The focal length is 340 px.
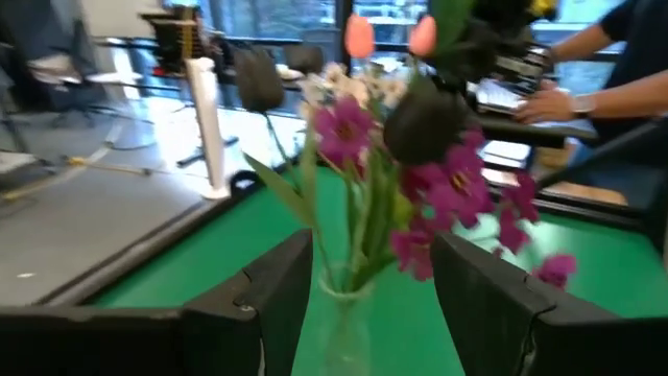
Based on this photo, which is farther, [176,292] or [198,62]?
[198,62]

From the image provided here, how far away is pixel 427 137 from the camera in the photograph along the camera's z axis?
15.7 cm

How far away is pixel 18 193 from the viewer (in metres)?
2.43

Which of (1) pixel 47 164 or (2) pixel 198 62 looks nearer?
(2) pixel 198 62

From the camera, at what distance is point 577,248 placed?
574 millimetres

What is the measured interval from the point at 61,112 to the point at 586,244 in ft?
16.15

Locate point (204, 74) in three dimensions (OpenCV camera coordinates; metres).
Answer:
(-0.846, -0.740, 2.140)

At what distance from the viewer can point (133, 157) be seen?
3.03 m

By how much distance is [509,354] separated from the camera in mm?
63

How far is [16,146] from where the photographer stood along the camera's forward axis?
285.2 cm

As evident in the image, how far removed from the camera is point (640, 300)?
473 mm

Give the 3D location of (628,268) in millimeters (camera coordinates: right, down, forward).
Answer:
(462, 123, 530)

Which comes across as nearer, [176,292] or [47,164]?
[176,292]

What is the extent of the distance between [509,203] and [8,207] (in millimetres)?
3129

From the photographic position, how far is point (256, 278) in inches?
2.94

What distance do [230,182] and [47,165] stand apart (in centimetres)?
289.5

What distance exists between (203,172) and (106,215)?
77.9cm
